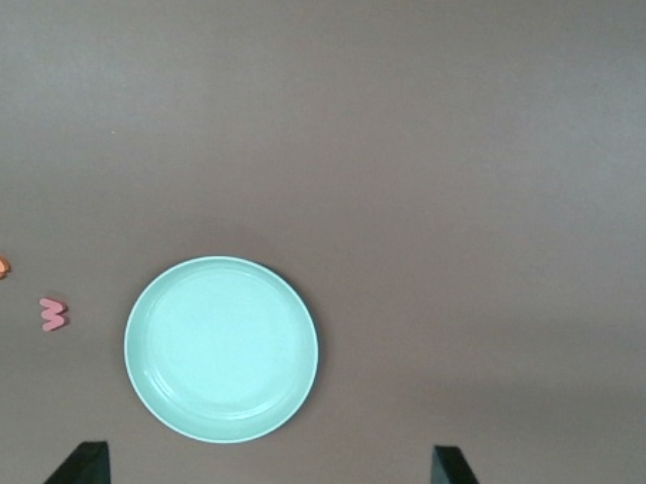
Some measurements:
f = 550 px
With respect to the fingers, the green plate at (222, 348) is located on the left.
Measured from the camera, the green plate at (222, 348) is 58.0 cm away.
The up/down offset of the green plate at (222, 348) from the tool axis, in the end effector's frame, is 8.4 cm down.
